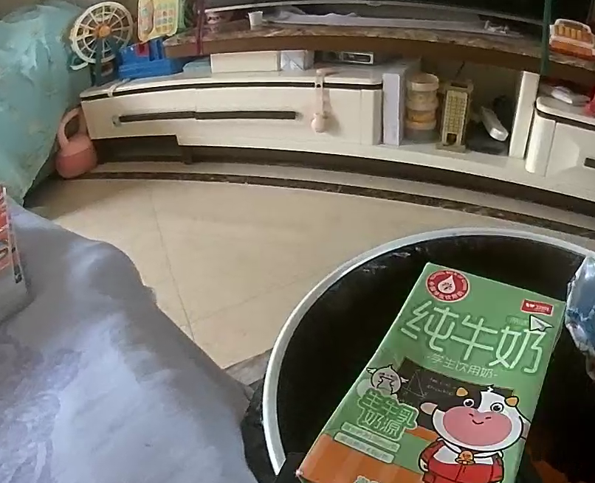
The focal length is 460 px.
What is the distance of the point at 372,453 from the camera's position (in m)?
0.095

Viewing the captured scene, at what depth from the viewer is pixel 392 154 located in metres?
1.191

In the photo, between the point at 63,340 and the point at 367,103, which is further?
the point at 367,103

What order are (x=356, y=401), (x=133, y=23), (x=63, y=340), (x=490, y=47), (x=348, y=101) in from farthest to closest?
(x=133, y=23) → (x=348, y=101) → (x=490, y=47) → (x=63, y=340) → (x=356, y=401)

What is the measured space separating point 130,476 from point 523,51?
1.167m

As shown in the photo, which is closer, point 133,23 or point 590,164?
point 590,164

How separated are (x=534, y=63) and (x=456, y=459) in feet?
3.715

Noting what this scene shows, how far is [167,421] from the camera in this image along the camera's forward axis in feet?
0.580

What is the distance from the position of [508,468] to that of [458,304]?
0.170 feet

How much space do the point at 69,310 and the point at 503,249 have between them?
24.3 centimetres

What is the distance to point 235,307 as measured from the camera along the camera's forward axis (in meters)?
0.896

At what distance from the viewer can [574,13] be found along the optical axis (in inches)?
39.15

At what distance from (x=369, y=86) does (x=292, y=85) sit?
19.9cm

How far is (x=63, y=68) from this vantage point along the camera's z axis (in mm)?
1361

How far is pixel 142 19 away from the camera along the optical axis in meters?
1.401

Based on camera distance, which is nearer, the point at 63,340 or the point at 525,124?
the point at 63,340

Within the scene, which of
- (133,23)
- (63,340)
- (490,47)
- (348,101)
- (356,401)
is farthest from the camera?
(133,23)

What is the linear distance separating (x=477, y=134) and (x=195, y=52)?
84.1 centimetres

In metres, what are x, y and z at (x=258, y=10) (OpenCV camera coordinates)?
(-0.159, -0.718, 1.311)

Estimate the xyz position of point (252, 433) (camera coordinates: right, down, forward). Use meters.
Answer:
(-0.019, 0.071, 0.167)

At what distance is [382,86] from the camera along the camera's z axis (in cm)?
114.8

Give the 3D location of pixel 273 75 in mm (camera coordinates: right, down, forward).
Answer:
(-84, -453, 1213)

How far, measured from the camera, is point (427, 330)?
12.1 cm
